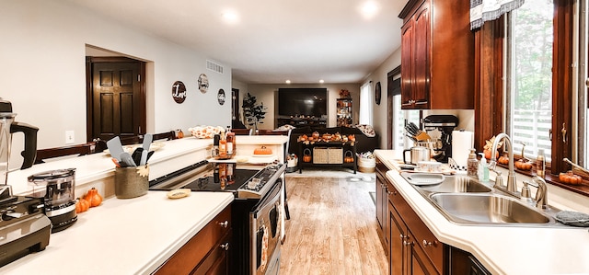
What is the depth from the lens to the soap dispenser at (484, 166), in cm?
184.5
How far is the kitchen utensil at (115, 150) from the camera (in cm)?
150.0
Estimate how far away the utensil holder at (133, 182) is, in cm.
149.5
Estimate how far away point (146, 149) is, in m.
1.660
